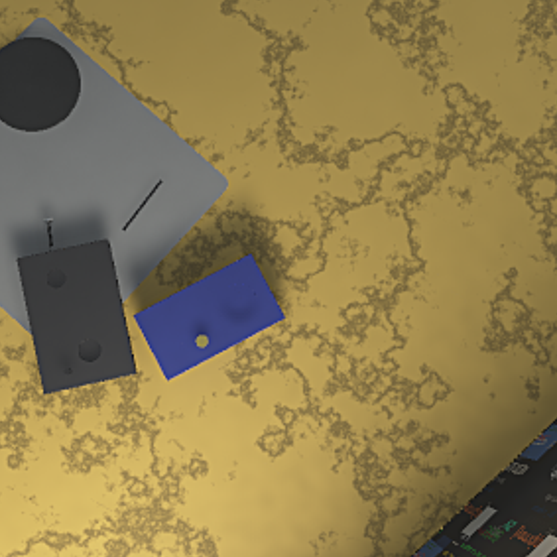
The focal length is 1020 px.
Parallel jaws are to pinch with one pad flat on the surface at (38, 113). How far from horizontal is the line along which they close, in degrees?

90

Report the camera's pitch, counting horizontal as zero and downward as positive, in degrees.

83

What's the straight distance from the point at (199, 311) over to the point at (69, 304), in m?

0.129

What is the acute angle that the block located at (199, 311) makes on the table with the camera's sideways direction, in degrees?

28

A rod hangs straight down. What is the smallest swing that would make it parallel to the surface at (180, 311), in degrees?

90

